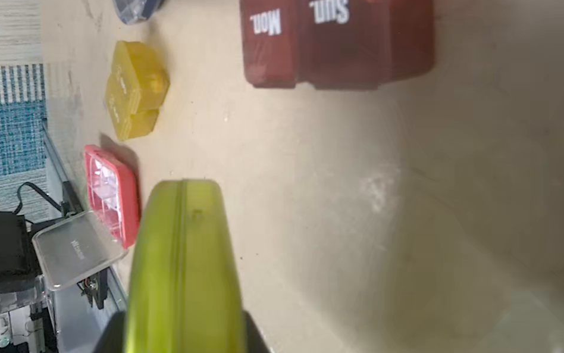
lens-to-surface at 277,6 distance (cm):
12
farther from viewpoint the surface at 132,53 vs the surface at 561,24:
surface at 132,53
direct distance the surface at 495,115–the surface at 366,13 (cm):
4
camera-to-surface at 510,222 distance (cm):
11
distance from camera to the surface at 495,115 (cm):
11
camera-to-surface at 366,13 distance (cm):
10
